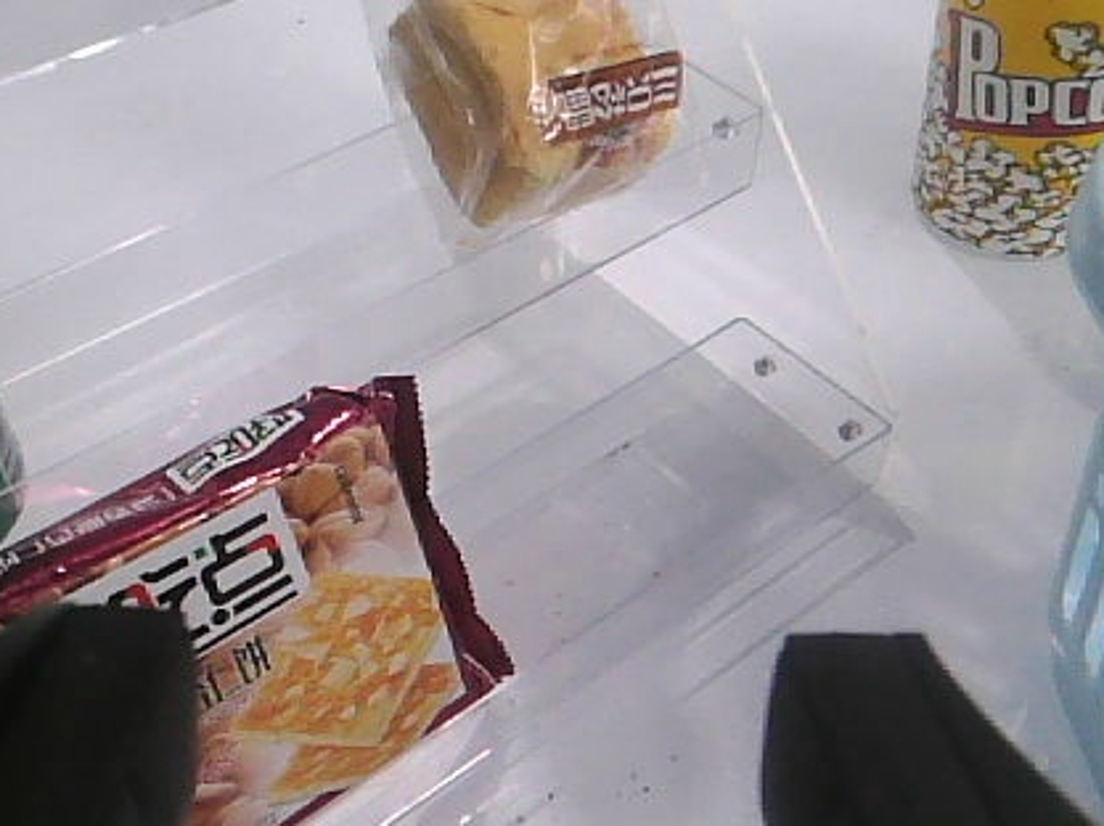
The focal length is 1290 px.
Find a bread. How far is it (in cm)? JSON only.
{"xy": [483, 43], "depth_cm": 39.1}
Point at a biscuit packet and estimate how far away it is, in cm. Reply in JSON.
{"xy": [300, 551], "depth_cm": 35.4}
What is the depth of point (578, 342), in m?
0.557
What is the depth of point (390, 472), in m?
0.364
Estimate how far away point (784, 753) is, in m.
0.105
